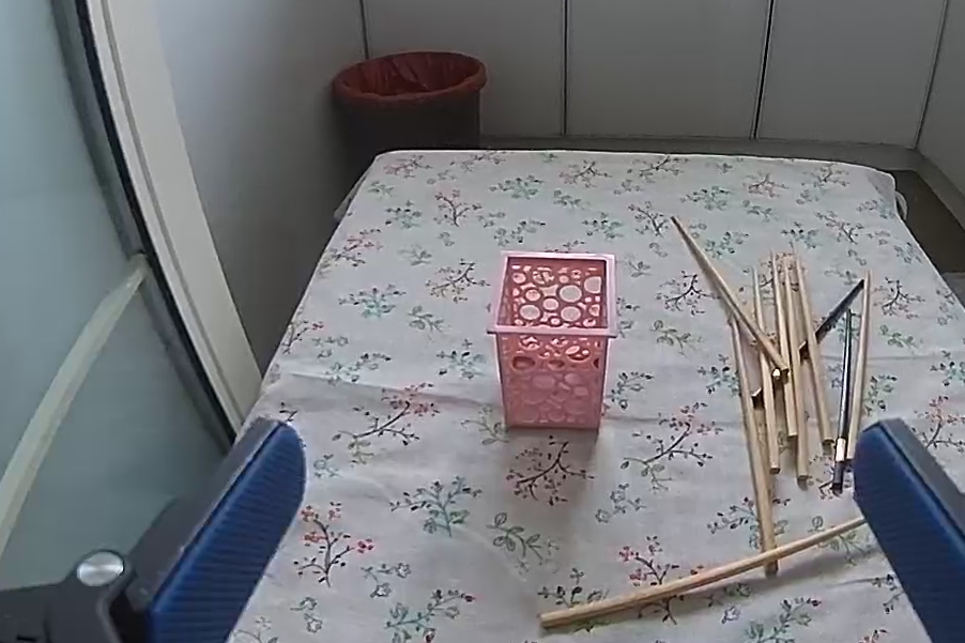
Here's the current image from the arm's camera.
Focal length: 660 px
Locate any scattered chopsticks with one point. Write 'none' for anything that's not in the picture. -> x=782, y=382
Locate a pink holder and estimate the distance from the camera (inches). Write 'none' for anything that's not in the picture. -> x=554, y=354, 15.7 inches
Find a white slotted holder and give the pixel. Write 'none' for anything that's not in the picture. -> none
